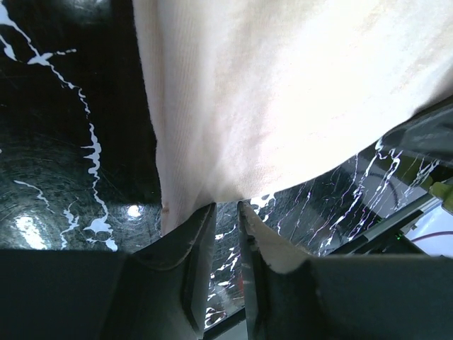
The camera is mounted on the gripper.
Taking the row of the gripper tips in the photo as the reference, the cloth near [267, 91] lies above it.
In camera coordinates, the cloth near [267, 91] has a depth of 11.4 centimeters.
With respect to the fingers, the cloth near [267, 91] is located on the right.
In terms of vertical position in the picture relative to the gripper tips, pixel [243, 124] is further up.
